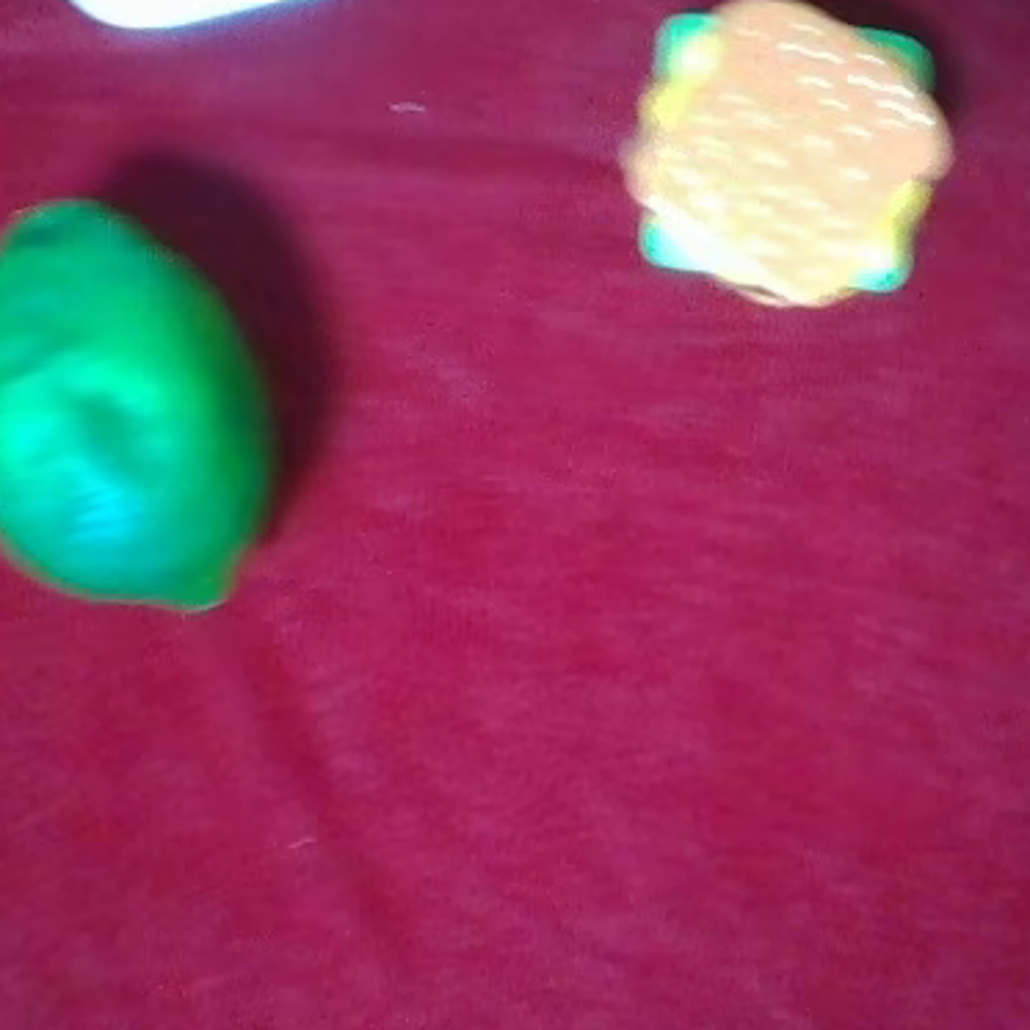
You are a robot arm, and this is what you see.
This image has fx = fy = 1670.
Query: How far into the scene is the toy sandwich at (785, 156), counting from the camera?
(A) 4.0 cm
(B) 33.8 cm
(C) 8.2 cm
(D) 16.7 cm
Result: B
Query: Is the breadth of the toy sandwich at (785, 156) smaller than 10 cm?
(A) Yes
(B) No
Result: A
